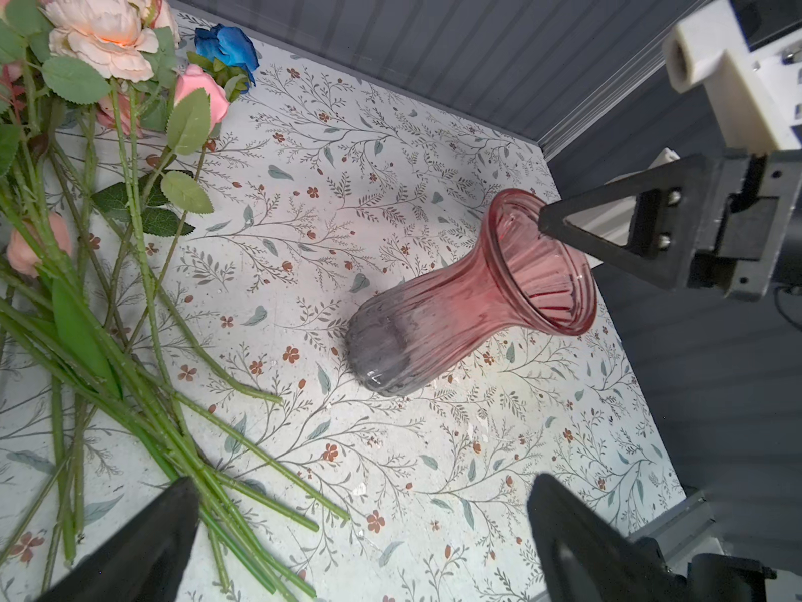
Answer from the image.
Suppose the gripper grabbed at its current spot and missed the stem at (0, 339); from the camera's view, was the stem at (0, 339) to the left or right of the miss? left
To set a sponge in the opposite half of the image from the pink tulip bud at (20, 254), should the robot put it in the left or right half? right
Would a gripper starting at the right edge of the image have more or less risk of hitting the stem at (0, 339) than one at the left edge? less
